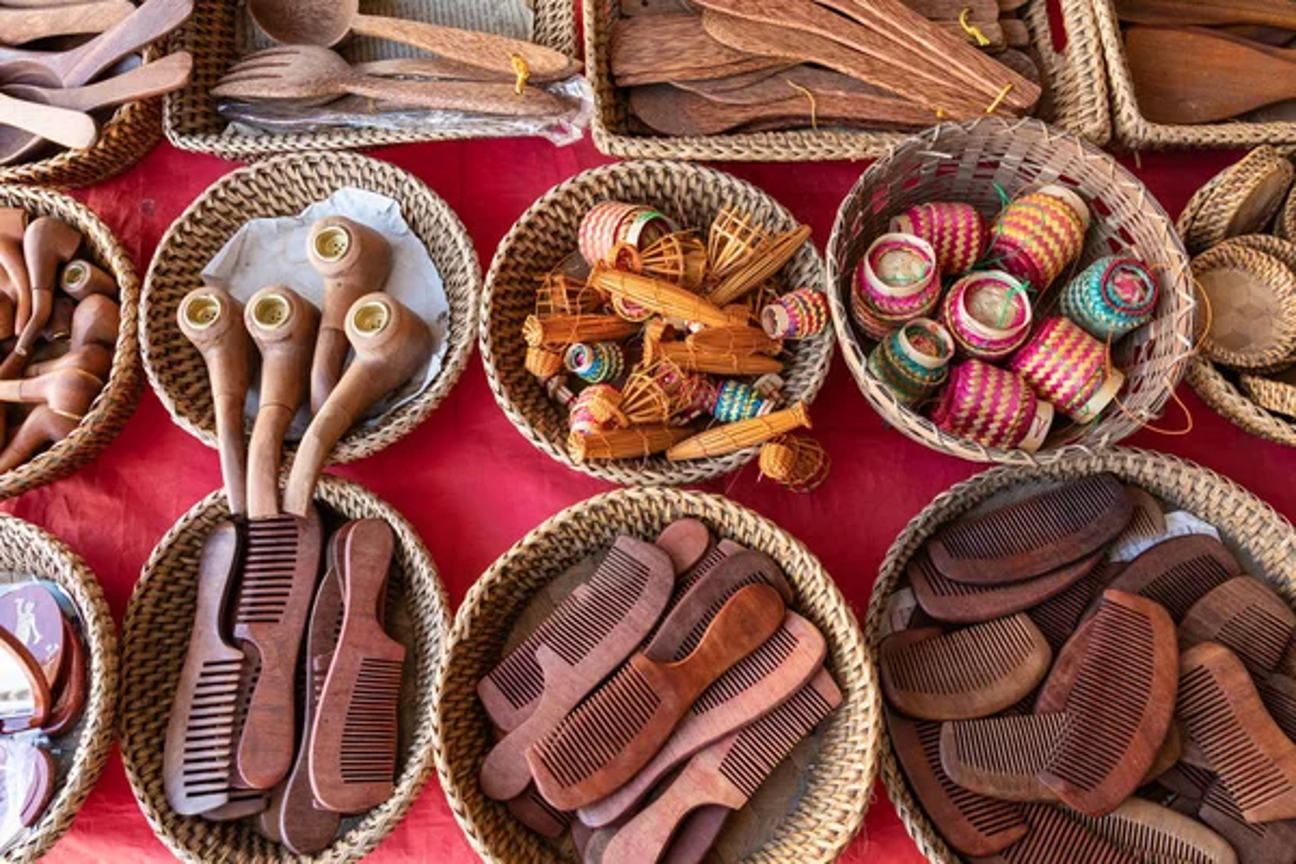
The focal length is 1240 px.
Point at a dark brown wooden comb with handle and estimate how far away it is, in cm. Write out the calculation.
Position in the image: (646, 705)
Edge pixels: (543, 793), (780, 595)
Apparent size = sqrt((780 - 543)^2 + (793 - 595)^2) = 309 px
Real size ≈ 17.4 cm
Distance = focal length * real size / apparent size = 1240 * 17.4 / 309 = 69.8 cm
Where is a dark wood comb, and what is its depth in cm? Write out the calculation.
Position in the image: (359, 683)
Edge pixels: (351, 811), (372, 519)
Apparent size = sqrt((372 - 351)^2 + (811 - 519)^2) = 293 px
Real size ≈ 17.1 cm
Distance = focal length * real size / apparent size = 1240 * 17.1 / 293 = 72.4 cm
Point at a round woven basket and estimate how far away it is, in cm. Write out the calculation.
Position in the image: (983, 184)
Edge pixels: (867, 171), (1186, 361)
Apparent size = sqrt((1186 - 867)^2 + (361 - 171)^2) = 371 px
Real size ≈ 23.2 cm
Distance = focal length * real size / apparent size = 1240 * 23.2 / 371 = 77.5 cm
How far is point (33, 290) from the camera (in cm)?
82.2
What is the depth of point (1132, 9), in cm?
90.3
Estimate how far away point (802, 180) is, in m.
0.882
